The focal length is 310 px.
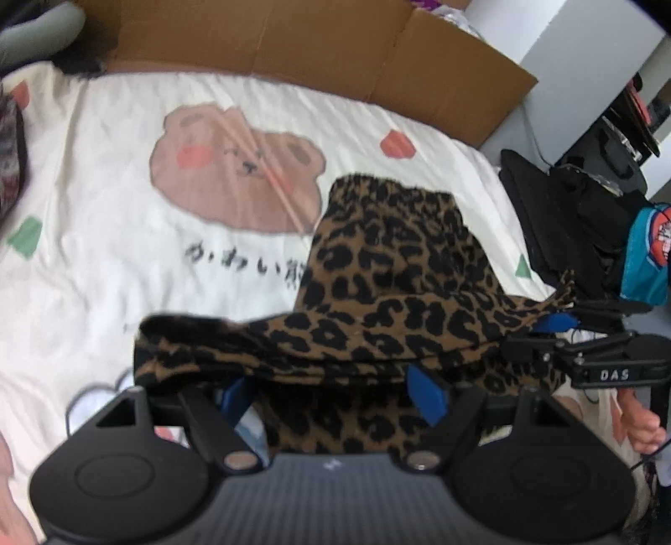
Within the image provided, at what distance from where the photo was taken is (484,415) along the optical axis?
85mm

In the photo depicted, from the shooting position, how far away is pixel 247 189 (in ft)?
0.894

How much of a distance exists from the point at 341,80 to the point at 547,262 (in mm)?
441

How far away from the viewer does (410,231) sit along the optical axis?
0.238m

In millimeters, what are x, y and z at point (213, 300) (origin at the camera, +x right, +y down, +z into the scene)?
(-95, -1, 217)

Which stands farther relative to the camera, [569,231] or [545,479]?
[569,231]

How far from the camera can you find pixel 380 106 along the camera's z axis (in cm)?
46.0

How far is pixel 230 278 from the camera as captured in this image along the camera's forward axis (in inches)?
9.03

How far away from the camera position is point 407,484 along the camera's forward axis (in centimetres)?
5.2

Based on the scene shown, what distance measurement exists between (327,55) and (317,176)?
10.44 inches

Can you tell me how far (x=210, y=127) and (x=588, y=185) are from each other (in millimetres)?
785

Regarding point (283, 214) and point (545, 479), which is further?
point (283, 214)

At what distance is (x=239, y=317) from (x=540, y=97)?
0.629m

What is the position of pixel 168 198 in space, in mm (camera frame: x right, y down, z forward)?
(-155, -93, 237)

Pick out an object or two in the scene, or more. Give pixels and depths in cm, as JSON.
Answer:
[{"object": "leopard garment", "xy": [390, 268], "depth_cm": 21.2}, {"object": "bed sheet", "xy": [105, 218], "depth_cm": 20.4}]

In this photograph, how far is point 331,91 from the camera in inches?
17.32

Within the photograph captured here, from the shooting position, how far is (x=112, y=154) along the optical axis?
0.229 m

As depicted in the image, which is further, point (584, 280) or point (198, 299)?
point (584, 280)
